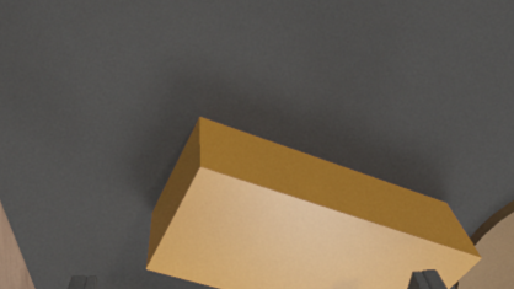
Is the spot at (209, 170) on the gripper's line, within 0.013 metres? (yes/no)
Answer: no
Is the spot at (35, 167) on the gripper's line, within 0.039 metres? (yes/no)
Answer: no
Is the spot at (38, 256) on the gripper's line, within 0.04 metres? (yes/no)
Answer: no
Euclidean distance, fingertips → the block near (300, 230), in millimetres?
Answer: 22
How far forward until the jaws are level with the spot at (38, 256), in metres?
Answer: 0.039
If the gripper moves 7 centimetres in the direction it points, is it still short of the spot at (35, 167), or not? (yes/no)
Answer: no
